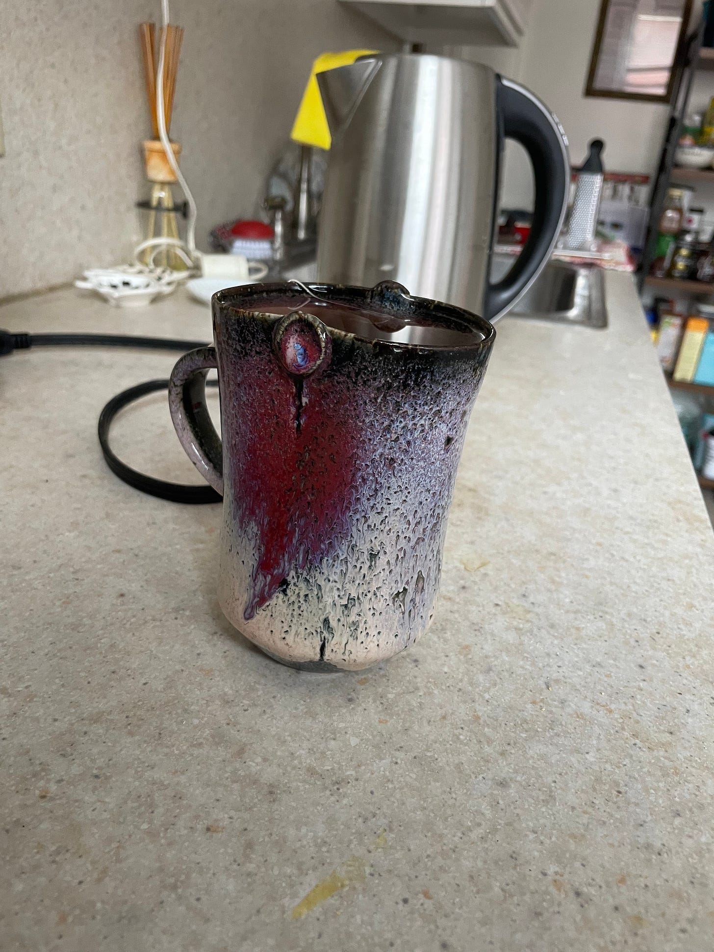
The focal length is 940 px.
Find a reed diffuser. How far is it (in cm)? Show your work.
Pixel: (156, 148)
Opposite edges: (162, 27), (162, 267)
Size in the image = 267 - 27 = 240 px
True size ≈ 23.9 cm
Depth = focal length · true size / size in the image = 940 · 23.9 / 240 = 93.6 cm
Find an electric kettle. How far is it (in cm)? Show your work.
Pixel: (433, 177)
Opposite edges: (376, 55), (496, 318)
Size in the image = √((496 - 376)² + (318 - 55)²) = 289 px
True size ≈ 22.1 cm
Depth = focal length · true size / size in the image = 940 · 22.1 / 289 = 71.9 cm
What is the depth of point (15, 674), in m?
0.424
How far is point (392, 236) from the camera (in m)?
0.725
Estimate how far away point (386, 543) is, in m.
0.403
